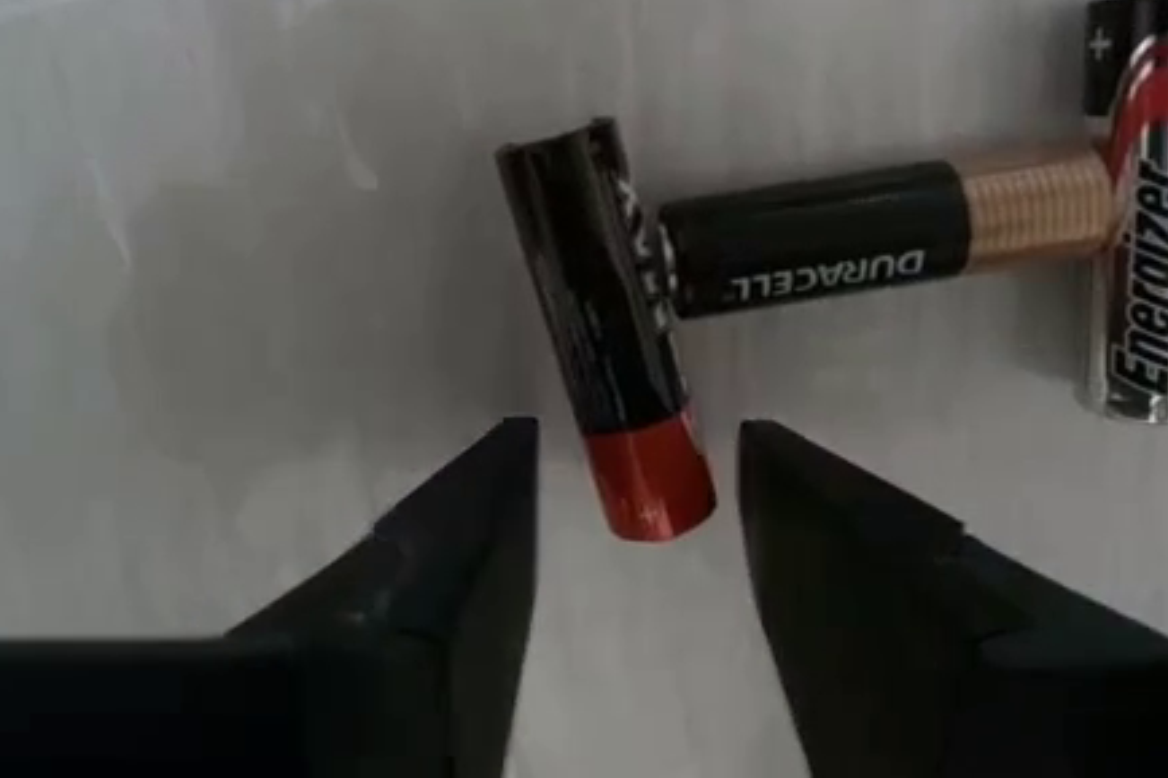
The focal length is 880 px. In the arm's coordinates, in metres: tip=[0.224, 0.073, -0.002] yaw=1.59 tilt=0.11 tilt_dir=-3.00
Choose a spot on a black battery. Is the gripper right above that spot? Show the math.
Black battery: pixel (598, 294)
Spot straight below the gripper: (638, 447)
Error right in the picture ~ -0.006 m
Error up in the picture ~ 0.021 m
Picture right, in the arm's axes = (cos(yaw), sin(yaw)) = (cos(1.59), sin(1.59)) = (-0.019, 1.000)
Picture up, in the arm's axes = (-sin(yaw), cos(yaw)) = (-1.000, -0.019)
Move = error right * picture right + error up * picture up = -0.006 * (-0.019, 1.000) + 0.021 * (-1.000, -0.019) = (-0.021, -0.006) m
Goal = tip + move = (0.224, 0.073) + (-0.021, -0.006) = (0.203, 0.067) m
Length of the move = sqrt((-0.021)**2 + (-0.006)**2) = 0.022 m
Lined up (within 0.02 m)? 0.022 >= 0.02, so no
